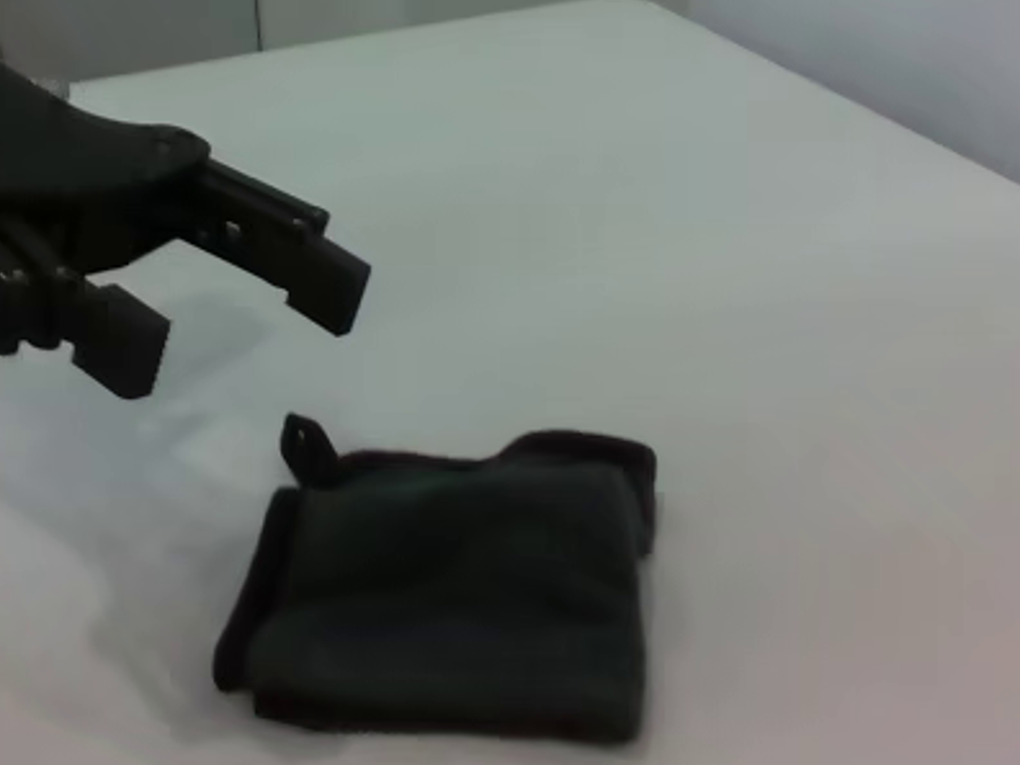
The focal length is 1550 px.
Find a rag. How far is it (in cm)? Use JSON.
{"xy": [449, 616], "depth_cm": 39.8}
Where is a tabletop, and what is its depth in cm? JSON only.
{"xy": [848, 338], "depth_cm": 54.2}
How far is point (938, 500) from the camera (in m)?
0.46
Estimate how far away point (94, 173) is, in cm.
38.5
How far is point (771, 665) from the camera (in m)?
0.40
